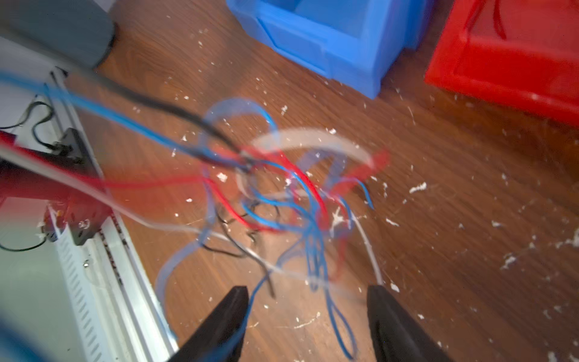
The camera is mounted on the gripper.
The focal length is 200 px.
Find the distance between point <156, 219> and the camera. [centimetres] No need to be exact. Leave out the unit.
25

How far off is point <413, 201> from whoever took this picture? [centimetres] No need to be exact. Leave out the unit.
16

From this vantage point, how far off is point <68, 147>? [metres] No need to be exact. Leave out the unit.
0.33

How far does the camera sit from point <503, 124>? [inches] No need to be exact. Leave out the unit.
6

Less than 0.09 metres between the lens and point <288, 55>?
no

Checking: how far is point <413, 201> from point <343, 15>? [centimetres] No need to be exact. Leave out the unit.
19

